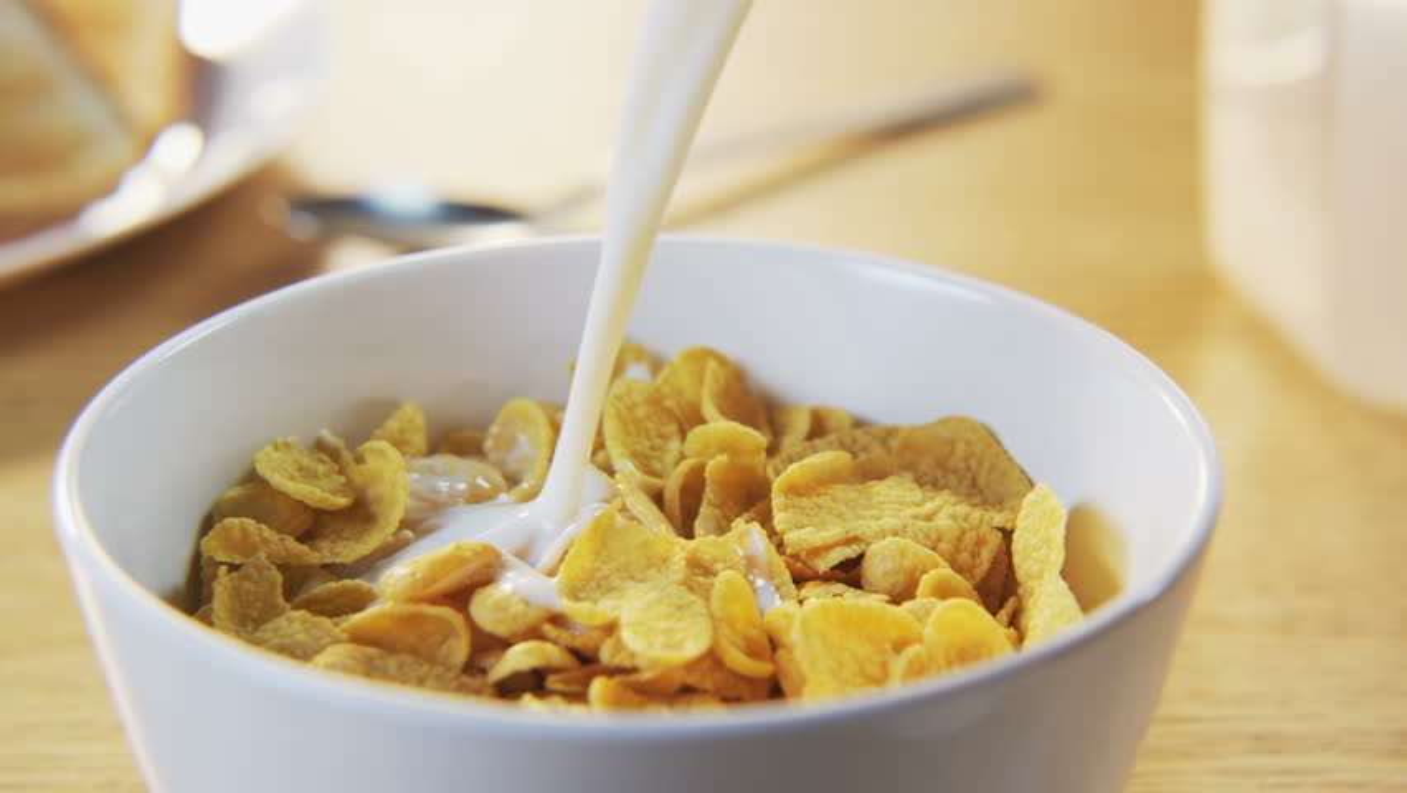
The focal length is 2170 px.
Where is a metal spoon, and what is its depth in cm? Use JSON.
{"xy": [555, 217], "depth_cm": 49.8}
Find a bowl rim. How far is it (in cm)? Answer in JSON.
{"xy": [630, 721], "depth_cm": 21.2}
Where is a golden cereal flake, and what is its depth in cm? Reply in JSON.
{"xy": [874, 516], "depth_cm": 29.3}
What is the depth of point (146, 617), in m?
0.229
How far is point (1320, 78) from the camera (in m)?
0.397
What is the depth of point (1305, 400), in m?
0.410
